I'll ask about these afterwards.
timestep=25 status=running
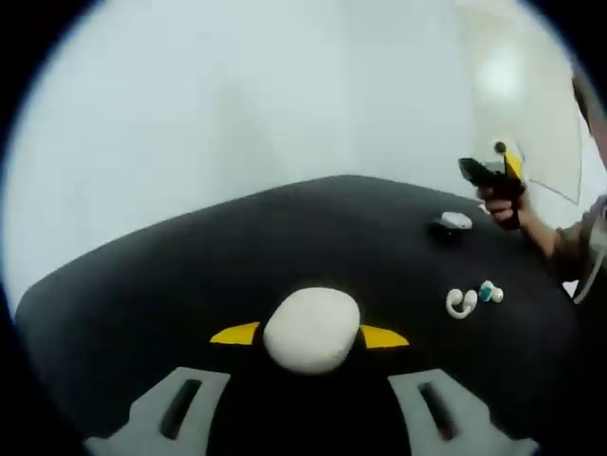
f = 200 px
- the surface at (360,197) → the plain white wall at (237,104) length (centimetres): 36.5
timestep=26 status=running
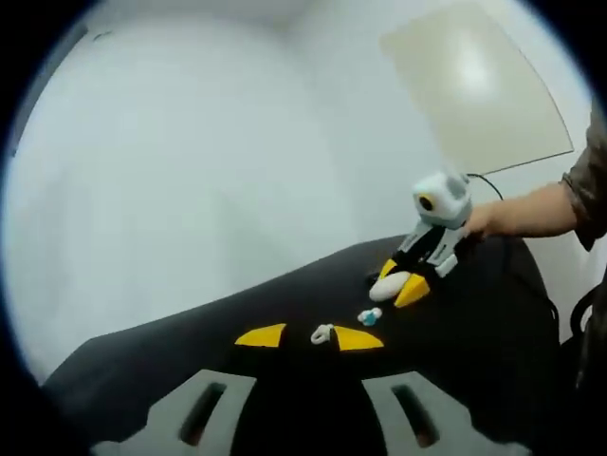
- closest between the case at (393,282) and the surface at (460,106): case at (393,282)
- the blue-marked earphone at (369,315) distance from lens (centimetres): 20.0
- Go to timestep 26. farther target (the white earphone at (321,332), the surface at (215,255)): surface at (215,255)
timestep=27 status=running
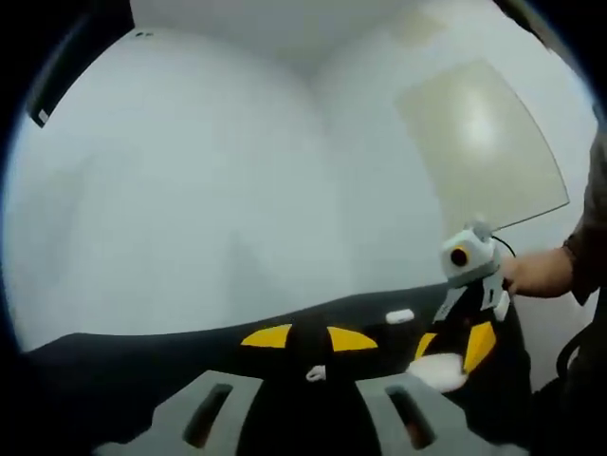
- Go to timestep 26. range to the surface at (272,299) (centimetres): 40.5
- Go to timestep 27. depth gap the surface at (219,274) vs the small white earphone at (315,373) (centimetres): 39.2
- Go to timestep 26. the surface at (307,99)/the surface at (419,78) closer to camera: surface at (419,78)
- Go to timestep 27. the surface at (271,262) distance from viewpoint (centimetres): 71.9
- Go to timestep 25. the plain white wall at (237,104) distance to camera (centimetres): 37.7
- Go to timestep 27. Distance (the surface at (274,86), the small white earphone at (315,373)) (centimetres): 132.6
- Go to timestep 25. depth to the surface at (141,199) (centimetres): 28.3
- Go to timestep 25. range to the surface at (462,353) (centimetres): 8.6
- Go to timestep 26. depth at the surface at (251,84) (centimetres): 71.3
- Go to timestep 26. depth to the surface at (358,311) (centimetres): 24.1
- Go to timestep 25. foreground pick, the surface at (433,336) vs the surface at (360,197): surface at (433,336)
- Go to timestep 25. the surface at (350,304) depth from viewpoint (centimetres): 10.8
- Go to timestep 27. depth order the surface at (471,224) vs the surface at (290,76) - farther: surface at (290,76)
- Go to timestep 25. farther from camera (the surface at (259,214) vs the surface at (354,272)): surface at (259,214)
